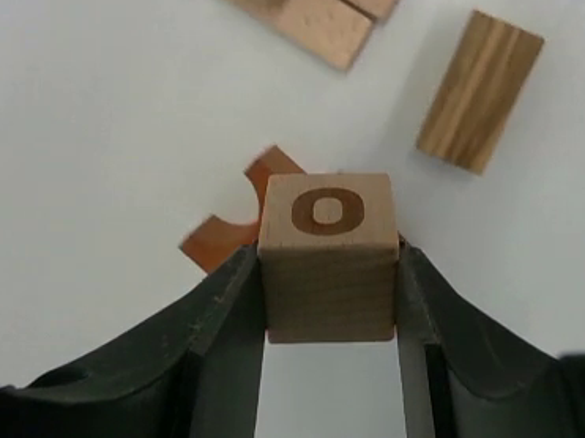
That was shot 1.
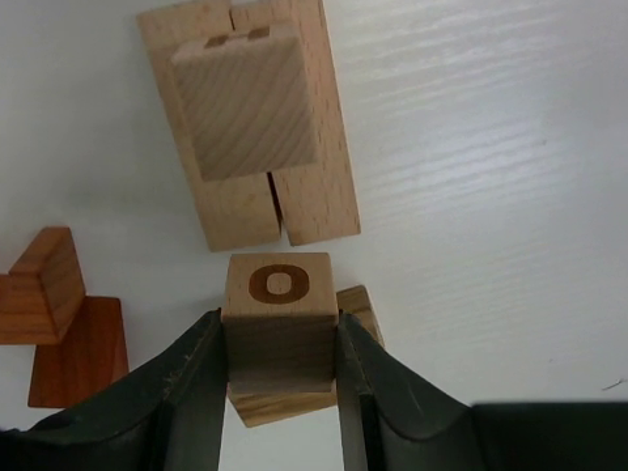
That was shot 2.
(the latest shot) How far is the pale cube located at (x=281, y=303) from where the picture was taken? 13.7 centimetres
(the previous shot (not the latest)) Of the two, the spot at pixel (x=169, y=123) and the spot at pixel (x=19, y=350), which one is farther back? The spot at pixel (x=19, y=350)
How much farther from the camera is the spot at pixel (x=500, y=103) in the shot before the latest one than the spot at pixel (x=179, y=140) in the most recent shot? 8.0 centimetres
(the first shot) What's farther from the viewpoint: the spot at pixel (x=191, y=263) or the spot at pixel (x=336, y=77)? The spot at pixel (x=191, y=263)
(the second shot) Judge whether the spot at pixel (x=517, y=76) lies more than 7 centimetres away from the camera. Yes
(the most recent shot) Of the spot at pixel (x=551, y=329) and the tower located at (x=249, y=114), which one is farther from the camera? The spot at pixel (x=551, y=329)
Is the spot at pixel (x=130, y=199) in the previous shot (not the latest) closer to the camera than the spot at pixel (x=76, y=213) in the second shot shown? No
